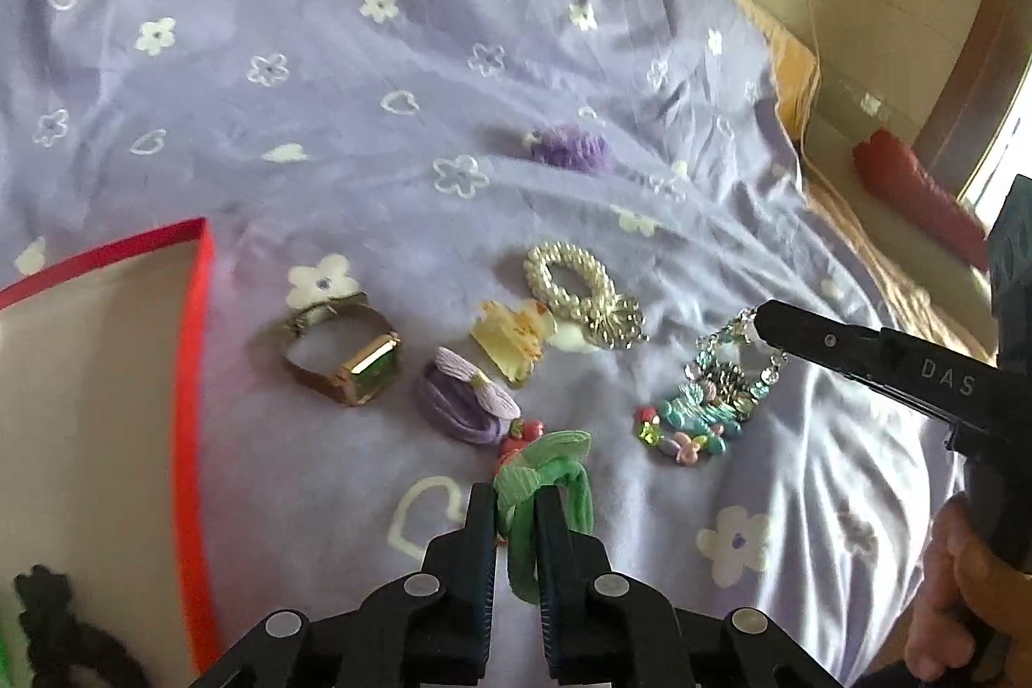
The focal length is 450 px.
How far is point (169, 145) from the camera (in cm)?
25.9
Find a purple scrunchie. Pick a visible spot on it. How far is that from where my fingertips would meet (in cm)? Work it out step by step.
Where the fingertips would meet: at (512, 502), depth ≈ 13.1 cm
Purple scrunchie: at (446, 402), depth ≈ 20.2 cm
Forward = object depth − fingertip depth = 20.2 − 13.1 = 7.1 cm
Right of the fingertips ≈ -3.0 cm
Down from the fingertips ≈ -2.7 cm
Straight-line distance = √(forward² + right² + down²) = √(7.1² + (-3.0)² + (-2.7)²) = 8.2 cm
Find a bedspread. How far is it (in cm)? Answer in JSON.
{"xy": [328, 81], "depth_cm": 35.1}
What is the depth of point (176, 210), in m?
0.239
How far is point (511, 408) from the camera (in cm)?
20.8
